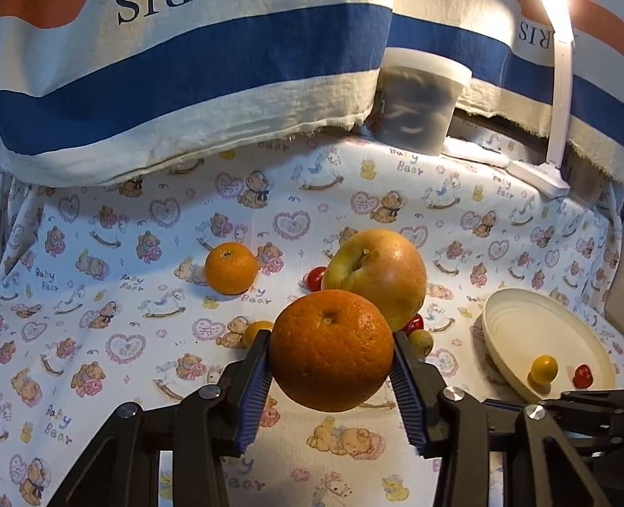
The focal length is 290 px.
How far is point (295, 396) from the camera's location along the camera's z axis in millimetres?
97

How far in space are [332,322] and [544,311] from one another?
340 millimetres

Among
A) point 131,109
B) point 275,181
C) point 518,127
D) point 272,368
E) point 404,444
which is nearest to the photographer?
point 272,368

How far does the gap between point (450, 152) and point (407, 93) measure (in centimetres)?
9.8

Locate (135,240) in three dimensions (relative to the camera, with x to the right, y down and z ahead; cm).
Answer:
(-19.0, -1.5, 26.9)

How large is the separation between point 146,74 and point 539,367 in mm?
414

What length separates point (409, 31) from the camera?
0.259 meters

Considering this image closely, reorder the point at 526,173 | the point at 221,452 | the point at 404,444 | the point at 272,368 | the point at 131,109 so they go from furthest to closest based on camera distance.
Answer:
the point at 526,173 > the point at 131,109 > the point at 404,444 > the point at 272,368 > the point at 221,452

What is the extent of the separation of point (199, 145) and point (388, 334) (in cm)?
18.9

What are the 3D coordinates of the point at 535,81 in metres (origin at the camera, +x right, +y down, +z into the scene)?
(0.337, -0.272, 0.284)

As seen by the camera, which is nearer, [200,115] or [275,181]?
[200,115]

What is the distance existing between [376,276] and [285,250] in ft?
0.418

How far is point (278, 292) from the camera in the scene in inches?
11.12

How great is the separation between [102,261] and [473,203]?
42.1 centimetres

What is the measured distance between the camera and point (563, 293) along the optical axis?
13.33 inches

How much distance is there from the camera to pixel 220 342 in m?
0.215

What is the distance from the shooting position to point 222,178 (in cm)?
25.9

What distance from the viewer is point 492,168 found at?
0.985 feet

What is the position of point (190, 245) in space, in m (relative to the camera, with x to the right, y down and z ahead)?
(-0.126, -0.008, 0.284)

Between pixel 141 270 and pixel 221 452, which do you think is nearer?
pixel 221 452

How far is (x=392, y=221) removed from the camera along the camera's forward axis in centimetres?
29.5

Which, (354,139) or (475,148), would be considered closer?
(354,139)

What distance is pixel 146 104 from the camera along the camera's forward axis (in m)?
0.179
